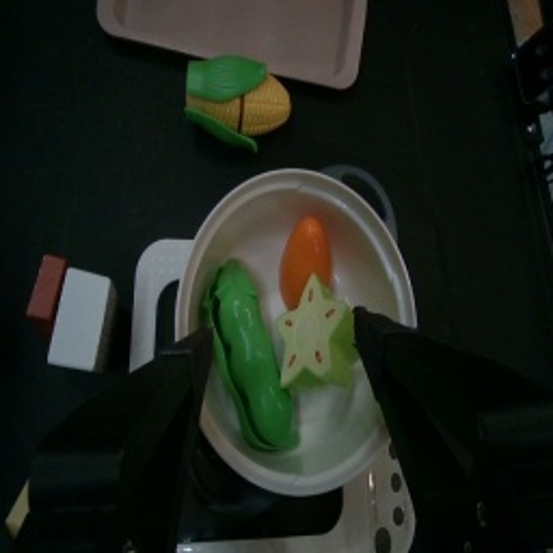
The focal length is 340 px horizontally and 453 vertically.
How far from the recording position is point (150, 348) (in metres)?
0.227

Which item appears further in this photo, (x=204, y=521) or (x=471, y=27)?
(x=471, y=27)

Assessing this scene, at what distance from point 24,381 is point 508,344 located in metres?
0.386

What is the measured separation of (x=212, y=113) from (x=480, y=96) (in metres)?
0.262

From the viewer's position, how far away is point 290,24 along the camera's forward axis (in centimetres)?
31.6

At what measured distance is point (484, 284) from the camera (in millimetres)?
299

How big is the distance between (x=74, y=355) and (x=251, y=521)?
132mm

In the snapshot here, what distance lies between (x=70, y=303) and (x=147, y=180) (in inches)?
4.65

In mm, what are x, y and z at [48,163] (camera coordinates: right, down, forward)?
(-183, -70, 268)

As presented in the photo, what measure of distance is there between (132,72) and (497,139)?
13.45 inches

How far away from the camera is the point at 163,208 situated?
0.274 meters

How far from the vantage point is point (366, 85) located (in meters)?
0.316

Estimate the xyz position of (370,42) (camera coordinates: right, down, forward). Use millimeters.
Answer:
(90, -172, 325)

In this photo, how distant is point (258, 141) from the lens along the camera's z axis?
29.3cm

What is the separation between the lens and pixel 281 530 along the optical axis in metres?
0.217

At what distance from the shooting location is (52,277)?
7.10 inches

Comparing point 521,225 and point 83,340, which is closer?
point 83,340

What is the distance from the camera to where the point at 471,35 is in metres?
0.341

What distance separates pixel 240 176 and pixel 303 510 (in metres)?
0.197

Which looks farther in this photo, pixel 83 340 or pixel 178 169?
pixel 178 169

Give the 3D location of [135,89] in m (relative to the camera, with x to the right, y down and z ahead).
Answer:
(-0.122, -0.121, 0.287)
